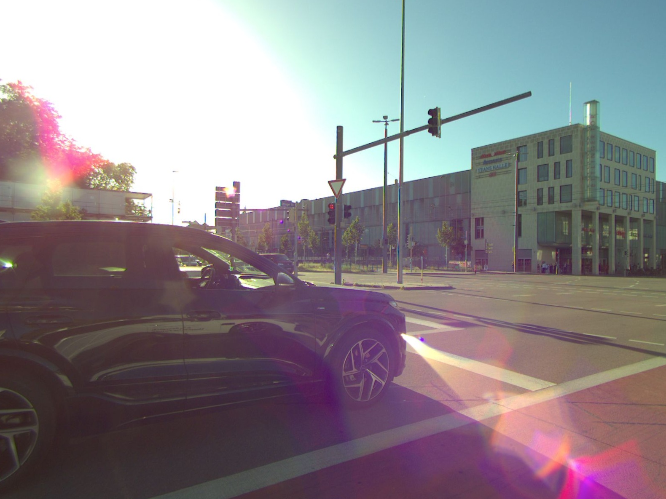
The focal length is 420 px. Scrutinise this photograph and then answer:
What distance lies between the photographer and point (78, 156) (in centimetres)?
5160

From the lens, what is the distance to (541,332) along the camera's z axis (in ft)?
25.6

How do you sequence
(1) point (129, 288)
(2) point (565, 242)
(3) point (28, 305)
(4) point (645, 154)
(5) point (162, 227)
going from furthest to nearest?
(4) point (645, 154) → (2) point (565, 242) → (5) point (162, 227) → (1) point (129, 288) → (3) point (28, 305)

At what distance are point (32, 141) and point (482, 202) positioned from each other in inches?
2592

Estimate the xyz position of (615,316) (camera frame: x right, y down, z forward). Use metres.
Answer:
(6.76, 1.55, 10.20)

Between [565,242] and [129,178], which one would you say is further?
[565,242]

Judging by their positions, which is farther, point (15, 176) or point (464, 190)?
point (464, 190)

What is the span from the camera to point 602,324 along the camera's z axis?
29.4 feet

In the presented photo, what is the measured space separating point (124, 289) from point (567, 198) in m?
70.0

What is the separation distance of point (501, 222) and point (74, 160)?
221ft

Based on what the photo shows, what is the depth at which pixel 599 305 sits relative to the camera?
480 inches

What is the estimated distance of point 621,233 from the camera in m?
70.1

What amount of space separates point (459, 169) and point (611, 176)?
23217 millimetres

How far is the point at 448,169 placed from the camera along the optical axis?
7882 centimetres

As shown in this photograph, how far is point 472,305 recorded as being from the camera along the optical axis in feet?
37.7

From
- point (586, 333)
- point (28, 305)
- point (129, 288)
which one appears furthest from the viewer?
point (586, 333)

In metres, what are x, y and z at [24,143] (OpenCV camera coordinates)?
(-34.78, -11.48, 45.55)

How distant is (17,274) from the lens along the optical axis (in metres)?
2.61

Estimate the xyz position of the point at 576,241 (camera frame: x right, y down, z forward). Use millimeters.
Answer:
(35178, -1188, 61490)

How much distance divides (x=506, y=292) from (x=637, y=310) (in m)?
4.99

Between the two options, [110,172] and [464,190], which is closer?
[110,172]

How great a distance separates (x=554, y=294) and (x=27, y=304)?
642 inches

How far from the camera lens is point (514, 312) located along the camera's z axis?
1047 cm
